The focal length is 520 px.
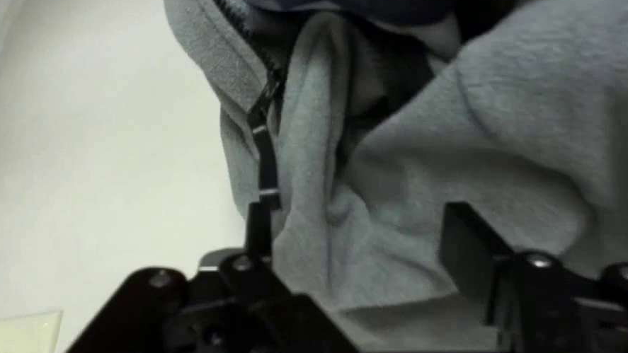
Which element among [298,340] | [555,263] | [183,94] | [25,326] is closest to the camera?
[298,340]

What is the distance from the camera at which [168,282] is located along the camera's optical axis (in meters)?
0.112

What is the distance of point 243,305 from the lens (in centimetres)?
10.6

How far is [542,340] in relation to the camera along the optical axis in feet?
0.308

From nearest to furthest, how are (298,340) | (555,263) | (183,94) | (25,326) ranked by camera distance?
(298,340) < (555,263) < (25,326) < (183,94)

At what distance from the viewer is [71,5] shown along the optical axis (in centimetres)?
65.1

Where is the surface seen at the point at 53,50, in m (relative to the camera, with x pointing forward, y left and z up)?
(0.602, 0.316, 0.153)

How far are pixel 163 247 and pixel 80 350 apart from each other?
0.306m

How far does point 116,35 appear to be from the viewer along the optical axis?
0.577 meters

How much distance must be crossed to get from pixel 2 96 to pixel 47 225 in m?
0.237

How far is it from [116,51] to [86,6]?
5.18 inches

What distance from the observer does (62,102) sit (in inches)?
21.05

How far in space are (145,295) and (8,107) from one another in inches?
22.05

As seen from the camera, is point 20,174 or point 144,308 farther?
point 20,174

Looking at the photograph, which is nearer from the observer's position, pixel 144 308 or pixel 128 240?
pixel 144 308

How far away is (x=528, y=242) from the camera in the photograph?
6.96 inches

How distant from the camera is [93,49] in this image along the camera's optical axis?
1.884 feet

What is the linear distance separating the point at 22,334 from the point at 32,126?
24.3 centimetres

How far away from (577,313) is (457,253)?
0.061 m

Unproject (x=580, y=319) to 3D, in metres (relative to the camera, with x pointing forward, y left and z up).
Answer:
(0.100, -0.048, -0.026)

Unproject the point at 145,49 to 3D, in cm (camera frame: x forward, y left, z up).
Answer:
(54.4, 18.2, 13.7)

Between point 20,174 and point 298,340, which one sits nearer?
point 298,340

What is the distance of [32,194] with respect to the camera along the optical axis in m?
0.465
